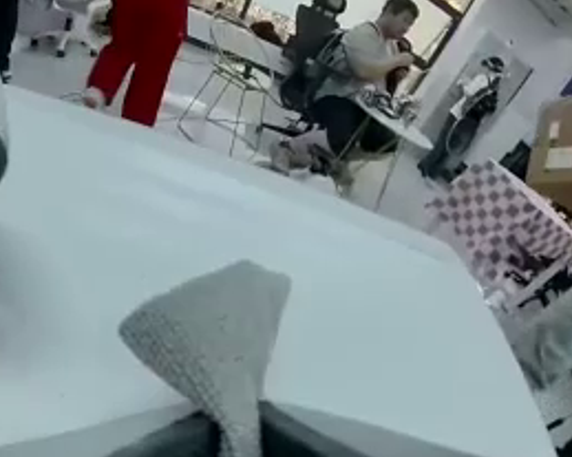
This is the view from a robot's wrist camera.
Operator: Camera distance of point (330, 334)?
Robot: 25cm.
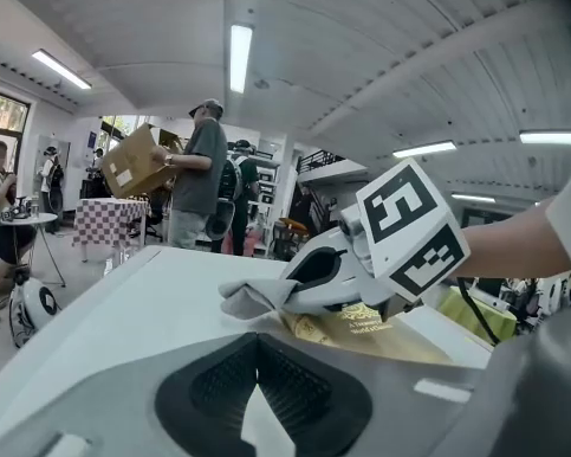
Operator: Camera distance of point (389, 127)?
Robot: 311cm.
